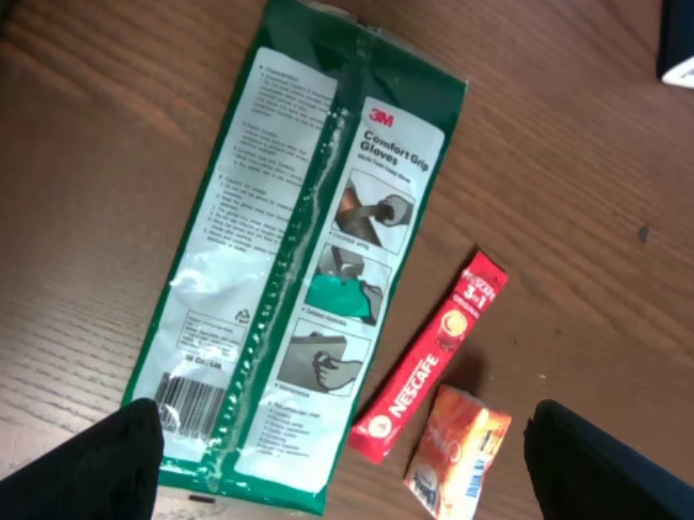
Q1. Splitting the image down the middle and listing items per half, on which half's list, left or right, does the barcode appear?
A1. left

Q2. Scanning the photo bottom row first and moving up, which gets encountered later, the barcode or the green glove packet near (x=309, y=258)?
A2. the green glove packet

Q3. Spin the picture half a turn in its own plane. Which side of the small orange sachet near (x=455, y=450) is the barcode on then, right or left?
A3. right

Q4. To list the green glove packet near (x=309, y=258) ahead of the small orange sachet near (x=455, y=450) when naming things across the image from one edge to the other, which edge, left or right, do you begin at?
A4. left

